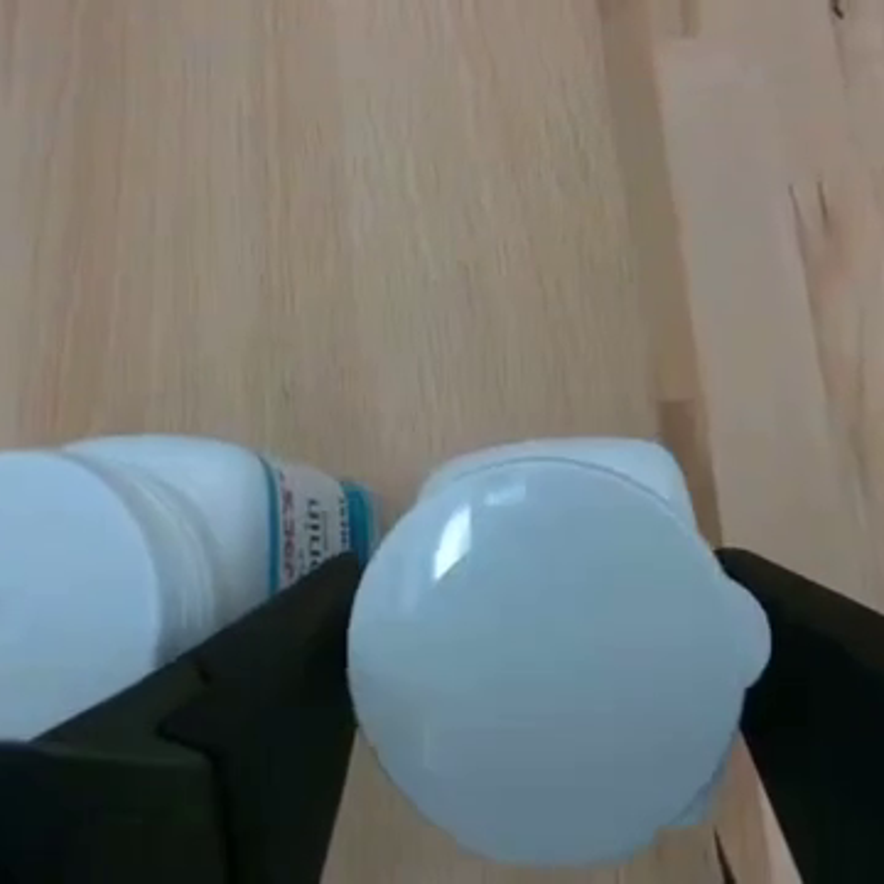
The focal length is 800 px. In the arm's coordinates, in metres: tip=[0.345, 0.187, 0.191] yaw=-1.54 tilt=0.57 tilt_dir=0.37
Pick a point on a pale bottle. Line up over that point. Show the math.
Pale bottle: pixel (536, 651)
Going straight down, the gripper lands at: (537, 589)
Error right in the image ≈ 0.003 m
Error up in the image ≈ -0.007 m
Image right, in the arm's axes = (cos(yaw), sin(yaw)) = (cos(-1.54), sin(-1.54)) = (0.031, -1.000)
Image up, in the arm's axes = (-sin(yaw), cos(yaw)) = (1.000, 0.031)
Move = error right × image right + error up × image up = 0.003 × (0.031, -1.000) + (-0.007) × (1.000, 0.031) = (-0.007, -0.003) m
Target = tip + move = (0.345, 0.187) + (-0.007, -0.003) = (0.338, 0.184) m
Length of the move = √((-0.007)² + (-0.003)²) = 0.008 m
Already lined up (within 0.02 m)? 0.008 < 0.02, so yes
